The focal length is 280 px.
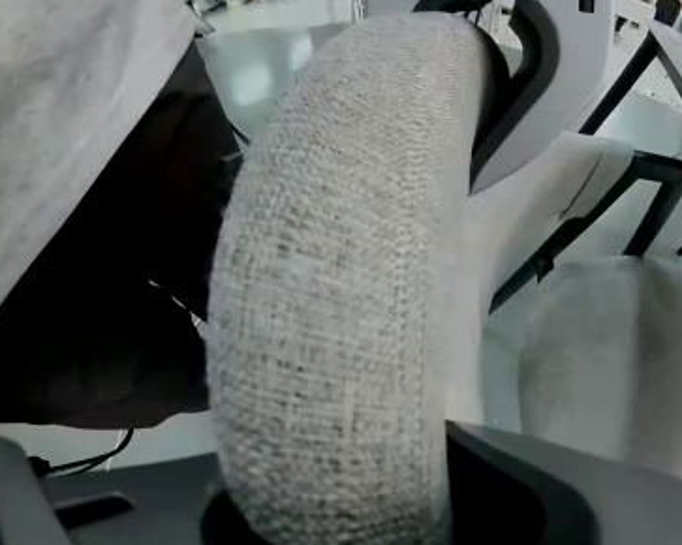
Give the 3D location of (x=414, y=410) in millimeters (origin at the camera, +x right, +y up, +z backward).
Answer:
(21, -42, -77)

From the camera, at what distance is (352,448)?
0.248 feet

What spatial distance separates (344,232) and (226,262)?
0.126 feet

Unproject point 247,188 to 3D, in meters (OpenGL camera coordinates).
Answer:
(-0.031, 0.027, -0.092)

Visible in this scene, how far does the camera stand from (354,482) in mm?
74

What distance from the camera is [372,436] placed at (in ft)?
0.249

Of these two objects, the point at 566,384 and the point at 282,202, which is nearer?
the point at 282,202

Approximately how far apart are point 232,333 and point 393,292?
0.050 metres

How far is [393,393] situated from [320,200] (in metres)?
0.062

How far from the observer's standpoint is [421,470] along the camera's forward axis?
7.4cm

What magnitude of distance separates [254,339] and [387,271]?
0.044m

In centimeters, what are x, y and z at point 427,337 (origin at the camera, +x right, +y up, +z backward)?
(2.6, -2.0, -8.2)

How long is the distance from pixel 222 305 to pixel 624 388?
0.450 meters

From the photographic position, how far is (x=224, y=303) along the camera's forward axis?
87 millimetres

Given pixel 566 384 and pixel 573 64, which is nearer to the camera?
pixel 573 64

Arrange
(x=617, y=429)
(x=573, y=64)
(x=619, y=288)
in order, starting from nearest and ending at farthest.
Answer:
(x=573, y=64), (x=617, y=429), (x=619, y=288)

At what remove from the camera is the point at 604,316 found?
281 mm

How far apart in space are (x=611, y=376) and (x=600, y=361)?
26 mm

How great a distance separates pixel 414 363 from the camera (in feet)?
0.261

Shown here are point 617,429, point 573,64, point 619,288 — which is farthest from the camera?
point 619,288

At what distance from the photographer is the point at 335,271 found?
0.083 meters

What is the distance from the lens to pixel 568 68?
0.244 feet

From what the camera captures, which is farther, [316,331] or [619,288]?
[619,288]
